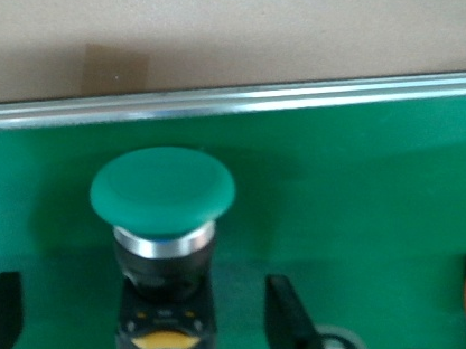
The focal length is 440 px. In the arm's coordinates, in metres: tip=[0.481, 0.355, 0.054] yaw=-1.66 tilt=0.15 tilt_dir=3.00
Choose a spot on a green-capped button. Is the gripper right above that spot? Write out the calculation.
Green-capped button: pixel (161, 195)
Where the gripper would land: (147, 287)
Error right in the image ≈ 0.007 m
Error up in the image ≈ 0.049 m
Image right, in the arm's axes = (cos(yaw), sin(yaw)) = (cos(-1.66), sin(-1.66)) = (-0.089, -0.996)
Image up, in the arm's axes = (-sin(yaw), cos(yaw)) = (0.996, -0.089)
Move = error right × image right + error up × image up = 0.007 × (-0.089, -0.996) + 0.049 × (0.996, -0.089) = (0.048, -0.011) m
Goal = tip + move = (0.481, 0.355) + (0.048, -0.011) = (0.529, 0.344) m
Distance to move = √(0.048² + (-0.011)²) = 0.049 m
Lined up (within 0.02 m)? 0.049 ≥ 0.02, so no
